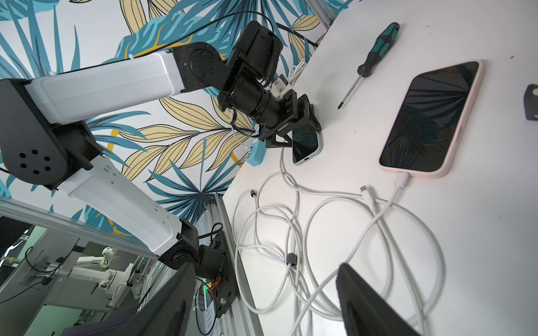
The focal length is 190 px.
Operator: Should the end effector go left or right so it's aligned with the free plug at pixel (364,188)?
Robot: right
Operator: From the fingertips, how far forward (along the gripper axis) is the free plug at pixel (364,188)?
Robot: roughly 16.3 cm
